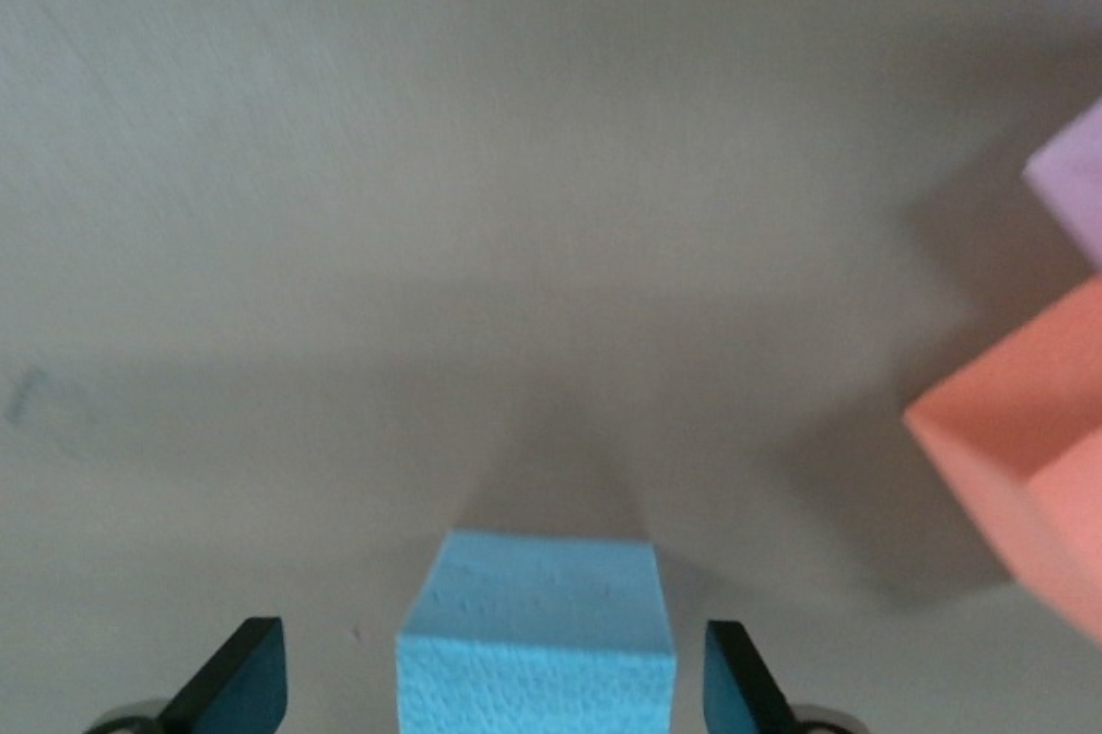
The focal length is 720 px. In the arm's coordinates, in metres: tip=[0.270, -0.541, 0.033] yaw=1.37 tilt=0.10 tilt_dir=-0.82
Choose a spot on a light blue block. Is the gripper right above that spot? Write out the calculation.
Light blue block: pixel (536, 645)
Spot straight below the gripper: (494, 661)
Error right in the picture ≈ 0.011 m
Error up in the picture ≈ 0.012 m
Picture right, in the arm's axes = (cos(yaw), sin(yaw)) = (cos(1.37), sin(1.37)) = (0.199, 0.980)
Picture up, in the arm's axes = (-sin(yaw), cos(yaw)) = (-0.980, 0.199)
Move = error right * picture right + error up * picture up = 0.011 * (0.199, 0.980) + 0.012 * (-0.980, 0.199) = (-0.010, 0.013) m
New position = tip + move = (0.270, -0.541) + (-0.010, 0.013) = (0.260, -0.528) m
Length of the move = sqrt((-0.010)^2 + 0.013^2) = 0.016 m
Lined up (within 0.02 m)? 0.016 < 0.02, so yes
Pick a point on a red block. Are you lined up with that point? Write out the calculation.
Red block: pixel (1021, 429)
Spot straight below the gripper: (494, 661)
Error right in the picture ≈ 0.114 m
Error up in the picture ≈ 0.053 m
Picture right, in the arm's axes = (cos(yaw), sin(yaw)) = (cos(1.37), sin(1.37)) = (0.199, 0.980)
Picture up, in the arm's axes = (-sin(yaw), cos(yaw)) = (-0.980, 0.199)
Move = error right * picture right + error up * picture up = 0.114 * (0.199, 0.980) + 0.053 * (-0.980, 0.199) = (-0.029, 0.122) m
New position = tip + move = (0.270, -0.541) + (-0.029, 0.122) = (0.241, -0.419) m
Length of the move = sqrt((-0.029)^2 + 0.122^2) = 0.125 m
Lined up (within 0.02 m)? 0.125 >= 0.02, so no
